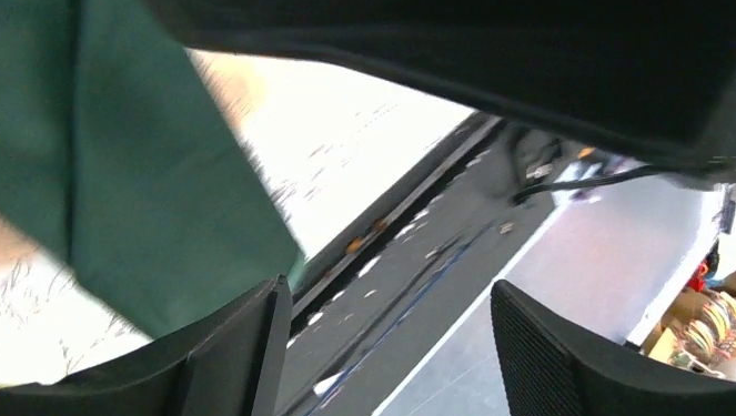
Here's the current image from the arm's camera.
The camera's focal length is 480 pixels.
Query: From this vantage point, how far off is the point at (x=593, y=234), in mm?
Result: about 508 mm
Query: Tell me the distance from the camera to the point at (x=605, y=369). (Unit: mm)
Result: about 72 mm
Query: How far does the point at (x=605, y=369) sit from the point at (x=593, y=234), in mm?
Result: about 484 mm
